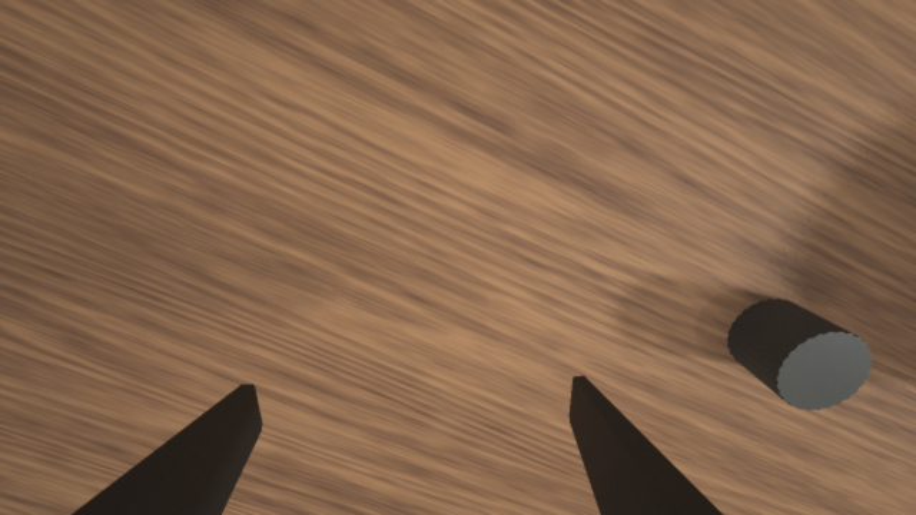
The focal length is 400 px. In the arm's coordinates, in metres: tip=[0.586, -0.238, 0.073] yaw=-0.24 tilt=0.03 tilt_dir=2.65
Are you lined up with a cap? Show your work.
Cap: at (799, 354)
Going straight down, the gripper lands at: (427, 328)
Gap right in the image ≈ 0.126 m
Gap up in the image ≈ 0.004 m
Image right, in the arm's axes = (cos(yaw), sin(yaw)) = (cos(-0.24), sin(-0.24)) = (0.971, -0.238)
Image up, in the arm's axes = (-sin(yaw), cos(yaw)) = (0.238, 0.971)
Move = gap right × image right + gap up × image up = 0.126 × (0.971, -0.238) + 0.004 × (0.238, 0.971) = (0.123, -0.026) m
Target = tip + move = (0.586, -0.238) + (0.123, -0.026) = (0.709, -0.264) m
Length of the move = √(0.123² + (-0.026)²) = 0.126 m
Lined up (within 0.02 m)? 0.126 ≥ 0.02, so no
